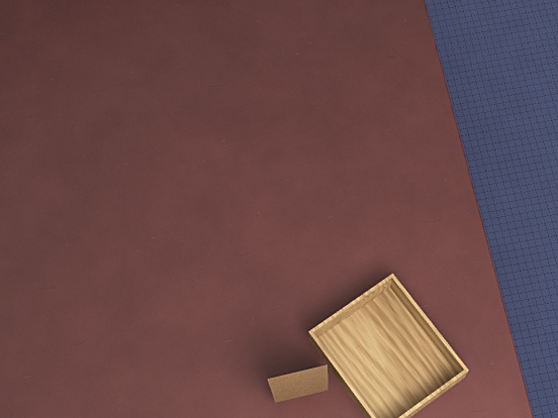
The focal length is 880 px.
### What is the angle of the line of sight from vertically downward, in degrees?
23

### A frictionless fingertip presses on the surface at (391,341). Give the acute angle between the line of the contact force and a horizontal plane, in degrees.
90

